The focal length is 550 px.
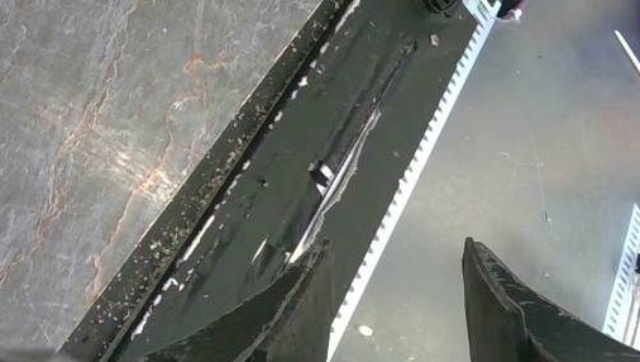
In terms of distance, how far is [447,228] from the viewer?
1.507 ft

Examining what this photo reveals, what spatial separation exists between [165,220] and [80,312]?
64 mm

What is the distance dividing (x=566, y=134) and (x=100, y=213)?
47.6cm

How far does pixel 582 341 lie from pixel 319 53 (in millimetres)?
347

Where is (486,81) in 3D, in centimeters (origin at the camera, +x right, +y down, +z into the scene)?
(15.9, -9.5, 50.5)

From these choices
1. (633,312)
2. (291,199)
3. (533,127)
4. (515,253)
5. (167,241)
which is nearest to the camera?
(167,241)

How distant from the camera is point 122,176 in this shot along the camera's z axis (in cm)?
32.2

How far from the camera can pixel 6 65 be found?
0.30 metres

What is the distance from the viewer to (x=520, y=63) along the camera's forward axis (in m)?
0.54

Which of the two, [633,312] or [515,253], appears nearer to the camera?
[515,253]

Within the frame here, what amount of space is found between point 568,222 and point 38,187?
0.49 metres

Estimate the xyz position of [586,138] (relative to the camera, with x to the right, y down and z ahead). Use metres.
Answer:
(0.312, -0.050, 0.602)

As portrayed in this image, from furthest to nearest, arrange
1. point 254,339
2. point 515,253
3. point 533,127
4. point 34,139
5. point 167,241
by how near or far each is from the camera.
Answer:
1. point 533,127
2. point 515,253
3. point 167,241
4. point 34,139
5. point 254,339

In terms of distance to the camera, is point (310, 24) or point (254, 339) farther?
point (310, 24)

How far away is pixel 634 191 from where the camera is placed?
0.66 m

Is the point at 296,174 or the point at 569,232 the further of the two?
the point at 569,232

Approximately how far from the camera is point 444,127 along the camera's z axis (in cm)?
46.8

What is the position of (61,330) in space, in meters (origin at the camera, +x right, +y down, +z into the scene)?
(-0.129, 0.076, 0.299)

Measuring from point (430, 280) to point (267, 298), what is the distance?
35.8 cm

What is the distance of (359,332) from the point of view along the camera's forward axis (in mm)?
400

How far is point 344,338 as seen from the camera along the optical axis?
1.285ft

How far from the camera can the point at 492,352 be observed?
94 millimetres

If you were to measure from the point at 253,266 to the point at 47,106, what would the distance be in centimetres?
14.5
